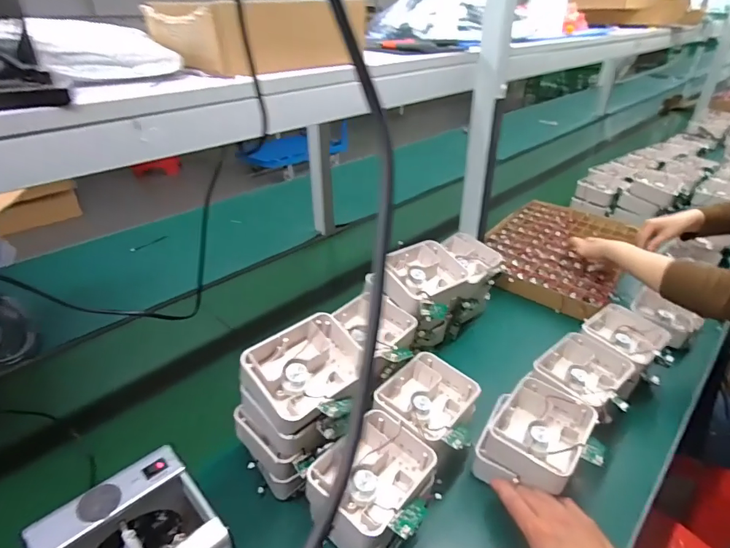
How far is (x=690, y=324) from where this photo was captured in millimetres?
784

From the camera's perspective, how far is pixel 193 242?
1.22 metres

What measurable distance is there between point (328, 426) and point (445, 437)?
0.463 feet

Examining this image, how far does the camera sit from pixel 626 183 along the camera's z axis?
120.9cm

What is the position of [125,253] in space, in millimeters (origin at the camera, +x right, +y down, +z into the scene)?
(-601, -52, 1108)

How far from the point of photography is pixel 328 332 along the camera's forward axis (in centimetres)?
56.6

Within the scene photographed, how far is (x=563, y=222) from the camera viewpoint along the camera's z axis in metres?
1.09

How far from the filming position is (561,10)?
0.92m

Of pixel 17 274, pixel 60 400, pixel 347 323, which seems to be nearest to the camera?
pixel 347 323

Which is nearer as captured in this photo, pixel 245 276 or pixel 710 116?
pixel 245 276

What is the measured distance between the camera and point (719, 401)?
87.9 centimetres

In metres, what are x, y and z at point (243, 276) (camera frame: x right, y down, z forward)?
(-0.290, 0.006, 1.052)

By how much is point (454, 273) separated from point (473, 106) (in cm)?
28.2

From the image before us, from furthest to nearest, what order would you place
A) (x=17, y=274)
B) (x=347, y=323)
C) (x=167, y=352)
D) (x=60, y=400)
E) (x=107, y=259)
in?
(x=107, y=259)
(x=17, y=274)
(x=167, y=352)
(x=60, y=400)
(x=347, y=323)

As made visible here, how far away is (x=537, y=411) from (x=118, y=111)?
23.23 inches

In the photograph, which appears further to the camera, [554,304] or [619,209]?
[619,209]

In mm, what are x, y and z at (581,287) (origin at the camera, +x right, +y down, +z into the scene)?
(425, 26, 863)

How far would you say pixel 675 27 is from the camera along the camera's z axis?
134.5 centimetres

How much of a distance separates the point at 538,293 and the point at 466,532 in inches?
19.15

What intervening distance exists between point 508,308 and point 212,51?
26.15 inches

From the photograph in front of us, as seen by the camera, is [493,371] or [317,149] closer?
[493,371]

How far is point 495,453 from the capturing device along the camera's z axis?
21.42 inches

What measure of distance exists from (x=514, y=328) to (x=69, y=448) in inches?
28.63
